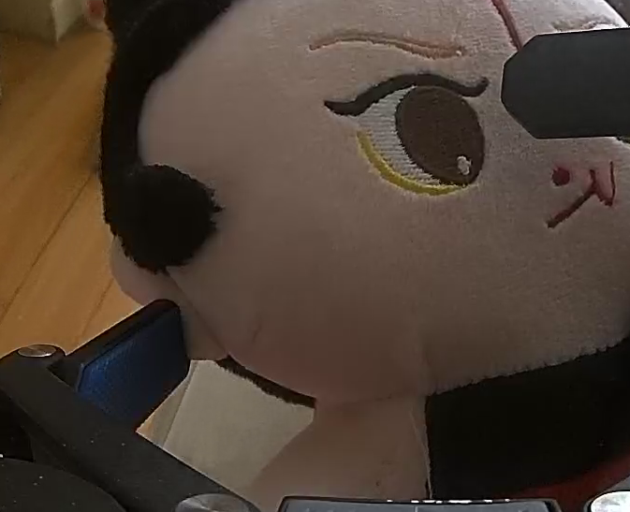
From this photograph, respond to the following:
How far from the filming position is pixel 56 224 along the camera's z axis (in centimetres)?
95.7

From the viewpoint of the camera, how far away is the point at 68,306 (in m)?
0.881

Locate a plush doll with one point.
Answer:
(381, 183)

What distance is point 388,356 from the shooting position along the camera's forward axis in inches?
4.56

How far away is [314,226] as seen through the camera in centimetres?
11.8

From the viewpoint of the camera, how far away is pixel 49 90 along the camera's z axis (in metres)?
1.109

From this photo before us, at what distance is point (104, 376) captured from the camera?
0.354 feet

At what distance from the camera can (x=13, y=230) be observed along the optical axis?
0.938 metres
